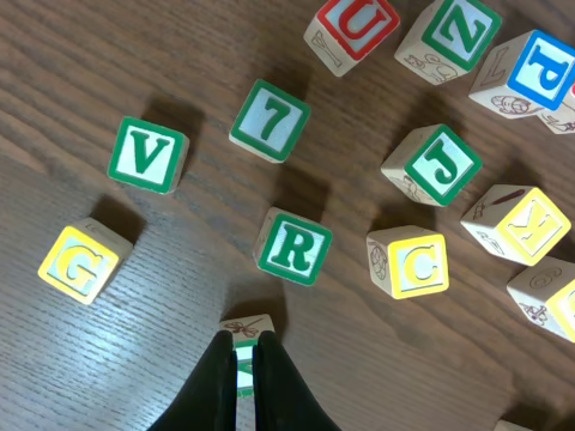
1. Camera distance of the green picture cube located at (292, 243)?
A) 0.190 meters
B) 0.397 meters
A
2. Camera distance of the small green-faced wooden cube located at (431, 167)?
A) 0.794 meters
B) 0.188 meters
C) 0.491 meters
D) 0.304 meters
B
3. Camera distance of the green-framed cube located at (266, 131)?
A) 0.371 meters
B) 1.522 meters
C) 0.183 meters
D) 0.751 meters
C
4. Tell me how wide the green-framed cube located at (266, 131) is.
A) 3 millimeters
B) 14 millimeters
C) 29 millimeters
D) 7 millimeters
C
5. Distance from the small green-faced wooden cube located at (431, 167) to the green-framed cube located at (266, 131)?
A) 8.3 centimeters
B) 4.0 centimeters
A
